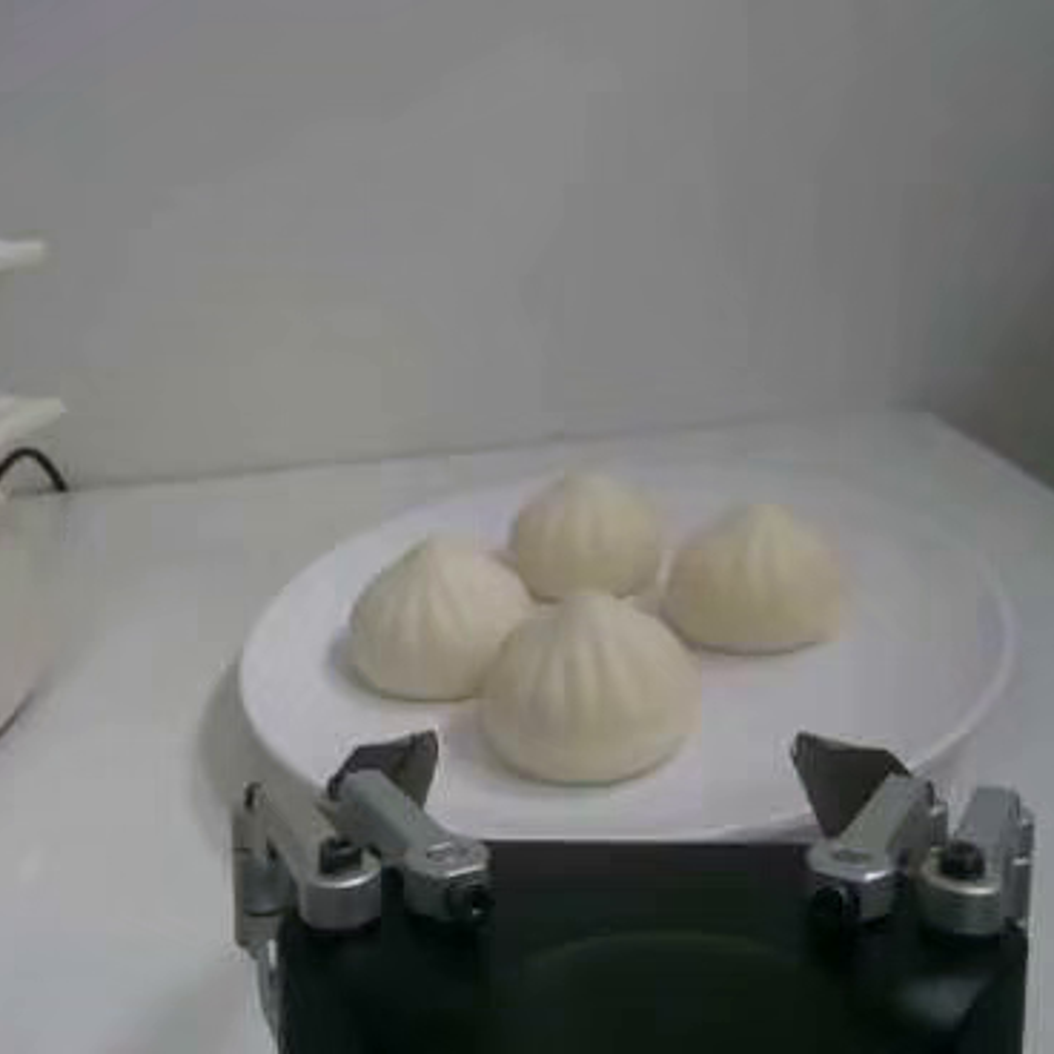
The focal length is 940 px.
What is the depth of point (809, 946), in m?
0.140
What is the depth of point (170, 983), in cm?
27.0
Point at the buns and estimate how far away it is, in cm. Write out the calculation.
Pixel: (591, 683)
Edges: (516, 769), (662, 623)
Size in the image = sqrt((662 - 516)^2 + (769 - 623)^2) = 206 px
Actual size ≈ 7.2 cm
Depth = focal length * actual size / size in the image = 940 * 7.2 / 206 = 32.9 cm
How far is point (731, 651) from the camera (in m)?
0.402
